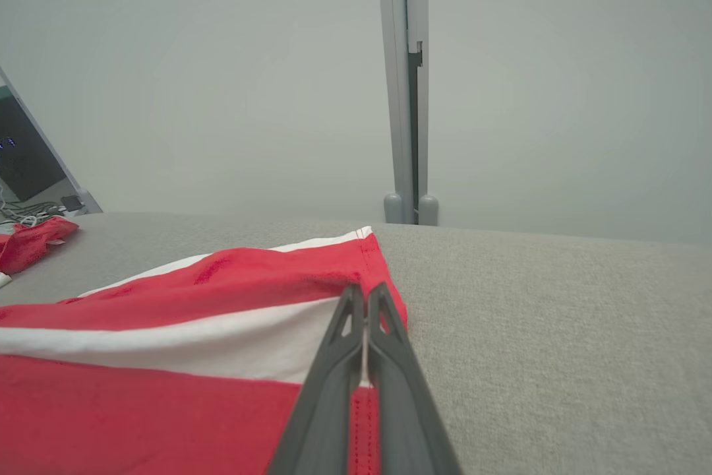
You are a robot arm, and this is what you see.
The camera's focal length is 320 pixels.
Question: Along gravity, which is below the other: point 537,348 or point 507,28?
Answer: point 537,348

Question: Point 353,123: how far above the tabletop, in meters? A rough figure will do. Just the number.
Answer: 0.04

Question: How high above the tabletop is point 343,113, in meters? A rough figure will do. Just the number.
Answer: 0.06

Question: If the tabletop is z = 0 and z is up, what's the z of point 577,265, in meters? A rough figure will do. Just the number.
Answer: 0.00

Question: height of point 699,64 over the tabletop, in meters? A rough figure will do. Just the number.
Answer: 0.11

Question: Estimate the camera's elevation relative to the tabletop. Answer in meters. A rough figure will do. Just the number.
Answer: 0.18

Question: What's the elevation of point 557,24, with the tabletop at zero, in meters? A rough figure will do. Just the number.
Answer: 0.17

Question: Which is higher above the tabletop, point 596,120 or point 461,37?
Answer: point 461,37

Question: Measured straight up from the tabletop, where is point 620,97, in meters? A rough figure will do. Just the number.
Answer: 0.07

